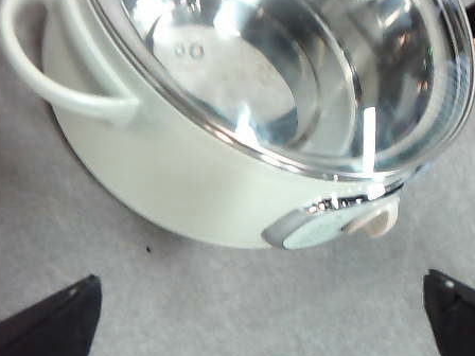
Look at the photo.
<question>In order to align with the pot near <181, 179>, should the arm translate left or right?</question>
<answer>Left</answer>
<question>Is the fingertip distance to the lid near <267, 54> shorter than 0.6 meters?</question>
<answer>Yes</answer>
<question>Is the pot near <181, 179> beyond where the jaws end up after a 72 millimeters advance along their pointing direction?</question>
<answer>Yes</answer>
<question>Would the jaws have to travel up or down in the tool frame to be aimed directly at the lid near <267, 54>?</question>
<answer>Up</answer>
